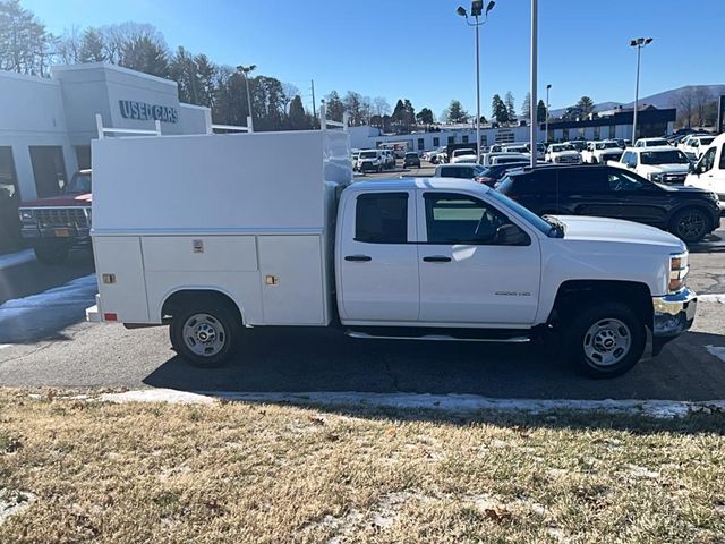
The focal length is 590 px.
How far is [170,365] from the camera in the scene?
21.7 feet

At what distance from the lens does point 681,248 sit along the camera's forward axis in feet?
18.1

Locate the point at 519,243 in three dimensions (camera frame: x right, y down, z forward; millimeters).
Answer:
(1475, -272, 5574)

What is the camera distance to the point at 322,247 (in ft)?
19.0

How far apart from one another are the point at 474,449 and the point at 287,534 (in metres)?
1.48

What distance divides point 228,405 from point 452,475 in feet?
7.60

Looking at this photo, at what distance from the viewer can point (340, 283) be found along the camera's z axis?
588 centimetres

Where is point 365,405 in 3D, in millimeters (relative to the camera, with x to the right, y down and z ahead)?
(24, 1150, 5125)

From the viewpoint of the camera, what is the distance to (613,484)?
3426 mm

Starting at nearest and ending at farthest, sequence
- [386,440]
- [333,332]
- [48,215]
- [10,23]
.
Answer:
1. [386,440]
2. [333,332]
3. [48,215]
4. [10,23]

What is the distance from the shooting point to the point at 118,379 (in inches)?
247

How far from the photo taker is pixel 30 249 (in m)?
16.2

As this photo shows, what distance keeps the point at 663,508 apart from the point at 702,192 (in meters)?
11.3

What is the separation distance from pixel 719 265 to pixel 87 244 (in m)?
13.3

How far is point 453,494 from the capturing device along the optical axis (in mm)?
3369

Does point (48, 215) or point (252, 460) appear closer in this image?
point (252, 460)

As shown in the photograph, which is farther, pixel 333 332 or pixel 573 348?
pixel 333 332

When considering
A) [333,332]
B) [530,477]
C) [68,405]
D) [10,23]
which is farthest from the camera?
[10,23]

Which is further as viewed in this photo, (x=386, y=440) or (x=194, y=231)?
(x=194, y=231)

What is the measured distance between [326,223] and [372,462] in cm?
274

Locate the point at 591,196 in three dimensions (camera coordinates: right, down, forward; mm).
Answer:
(4832, -1587, 12492)

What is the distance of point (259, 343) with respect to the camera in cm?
717

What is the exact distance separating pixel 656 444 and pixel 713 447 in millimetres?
350
